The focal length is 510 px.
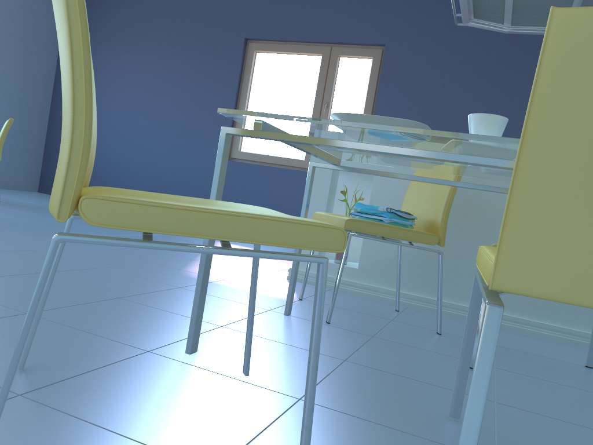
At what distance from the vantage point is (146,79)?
5.70 m

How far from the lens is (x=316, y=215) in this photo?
212cm

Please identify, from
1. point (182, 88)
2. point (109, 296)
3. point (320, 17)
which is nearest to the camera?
point (109, 296)

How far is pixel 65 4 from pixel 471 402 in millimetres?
738

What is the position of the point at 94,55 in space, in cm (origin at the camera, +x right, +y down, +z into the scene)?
(-235, -194, 597)

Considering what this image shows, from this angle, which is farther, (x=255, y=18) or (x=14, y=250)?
(x=255, y=18)

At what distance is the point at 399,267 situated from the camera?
2251 mm

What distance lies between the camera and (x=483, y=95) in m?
4.44

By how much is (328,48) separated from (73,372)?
14.8ft

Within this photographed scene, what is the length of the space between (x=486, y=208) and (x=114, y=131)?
4.66 m

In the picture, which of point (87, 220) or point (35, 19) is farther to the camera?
point (35, 19)

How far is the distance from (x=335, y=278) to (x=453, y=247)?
0.59 meters

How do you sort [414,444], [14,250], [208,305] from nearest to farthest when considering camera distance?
[414,444] < [208,305] < [14,250]

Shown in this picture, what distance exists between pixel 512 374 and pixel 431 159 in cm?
86

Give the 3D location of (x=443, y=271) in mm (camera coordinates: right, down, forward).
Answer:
(689, 229, 2403)

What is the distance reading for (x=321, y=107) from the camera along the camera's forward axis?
197 inches

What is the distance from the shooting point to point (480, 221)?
2350 millimetres

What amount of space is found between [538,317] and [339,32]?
139 inches

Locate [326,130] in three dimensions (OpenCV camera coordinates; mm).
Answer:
(69, -211, 1180)

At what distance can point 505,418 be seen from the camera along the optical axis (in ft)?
3.83

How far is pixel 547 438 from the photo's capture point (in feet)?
3.57

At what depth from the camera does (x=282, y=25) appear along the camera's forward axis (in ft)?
16.8

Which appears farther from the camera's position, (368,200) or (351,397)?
(368,200)
